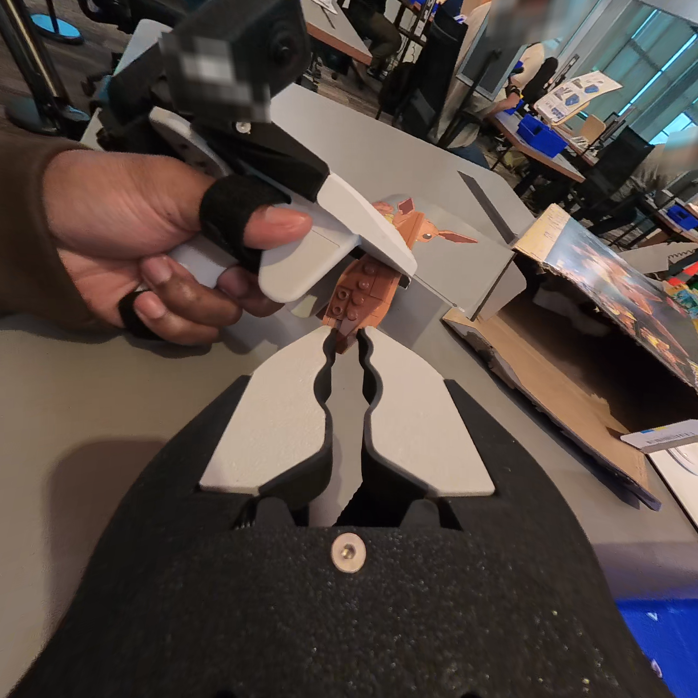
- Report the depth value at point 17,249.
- 4.7 in
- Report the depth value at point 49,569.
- 4.6 in
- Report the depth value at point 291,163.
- 4.7 in
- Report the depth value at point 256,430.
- 3.0 in
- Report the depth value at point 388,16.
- 150.0 in
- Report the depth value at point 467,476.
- 2.6 in
